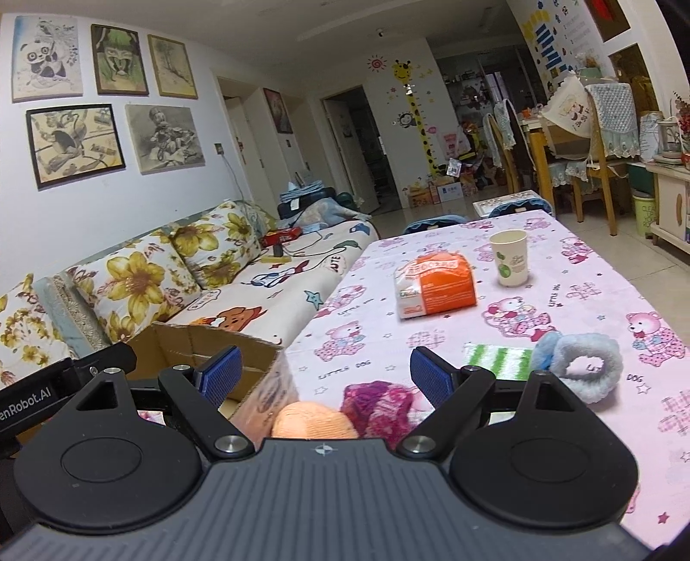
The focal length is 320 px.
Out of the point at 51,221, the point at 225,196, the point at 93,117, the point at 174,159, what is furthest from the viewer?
the point at 225,196

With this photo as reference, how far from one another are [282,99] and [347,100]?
152.7 centimetres

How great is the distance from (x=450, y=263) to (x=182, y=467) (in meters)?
0.442

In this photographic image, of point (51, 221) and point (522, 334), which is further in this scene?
point (51, 221)

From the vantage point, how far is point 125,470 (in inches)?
1.59

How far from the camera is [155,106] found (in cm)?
148.4

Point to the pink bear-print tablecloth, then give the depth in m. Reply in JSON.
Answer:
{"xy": [539, 311], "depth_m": 0.334}

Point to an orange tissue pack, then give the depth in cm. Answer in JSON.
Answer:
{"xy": [436, 285], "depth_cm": 41.9}

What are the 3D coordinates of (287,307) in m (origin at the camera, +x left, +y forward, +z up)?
(0.108, 0.945, -0.098)

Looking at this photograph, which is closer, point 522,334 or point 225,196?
point 522,334

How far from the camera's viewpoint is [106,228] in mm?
1191

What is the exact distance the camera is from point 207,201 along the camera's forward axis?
181.4 cm

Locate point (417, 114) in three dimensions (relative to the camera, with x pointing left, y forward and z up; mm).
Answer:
(-1139, 3442, 1951)

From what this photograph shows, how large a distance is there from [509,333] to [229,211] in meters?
1.483

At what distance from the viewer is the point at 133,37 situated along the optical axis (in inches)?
50.99

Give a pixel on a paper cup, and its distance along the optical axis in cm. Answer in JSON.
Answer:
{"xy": [510, 258], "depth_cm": 40.3}

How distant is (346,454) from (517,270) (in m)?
0.454

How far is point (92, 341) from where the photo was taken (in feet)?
2.890

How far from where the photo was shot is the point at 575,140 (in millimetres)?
1214

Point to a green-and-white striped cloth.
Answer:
[496, 358]

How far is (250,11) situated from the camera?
1717mm

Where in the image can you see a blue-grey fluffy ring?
(578,365)

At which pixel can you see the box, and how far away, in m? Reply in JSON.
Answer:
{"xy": [203, 345], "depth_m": 0.361}
